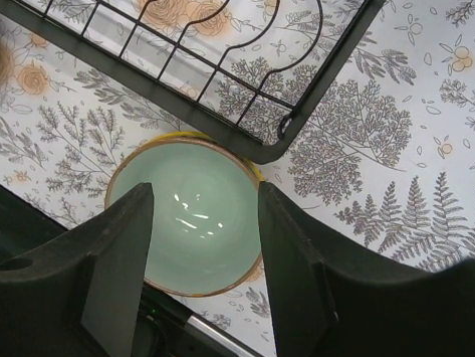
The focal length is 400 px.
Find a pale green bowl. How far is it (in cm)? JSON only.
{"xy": [204, 245], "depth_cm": 30.9}
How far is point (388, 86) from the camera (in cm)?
29.9
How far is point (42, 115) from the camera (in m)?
0.36
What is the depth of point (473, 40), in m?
0.28
